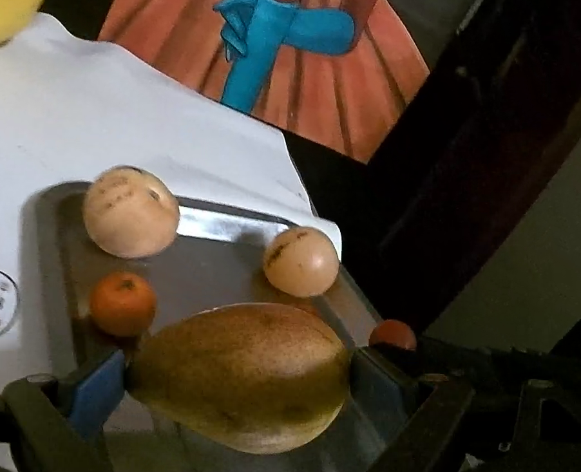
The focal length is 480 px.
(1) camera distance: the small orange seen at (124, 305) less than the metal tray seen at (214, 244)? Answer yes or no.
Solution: yes
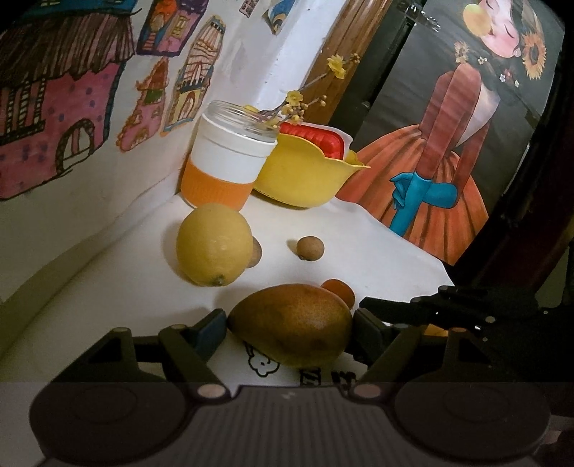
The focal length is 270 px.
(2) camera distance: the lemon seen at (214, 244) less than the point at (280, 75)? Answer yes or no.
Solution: yes
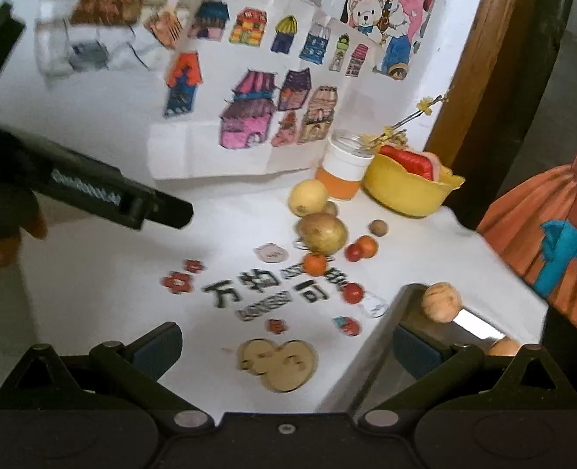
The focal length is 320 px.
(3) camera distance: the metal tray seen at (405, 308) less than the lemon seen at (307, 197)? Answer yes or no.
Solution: yes
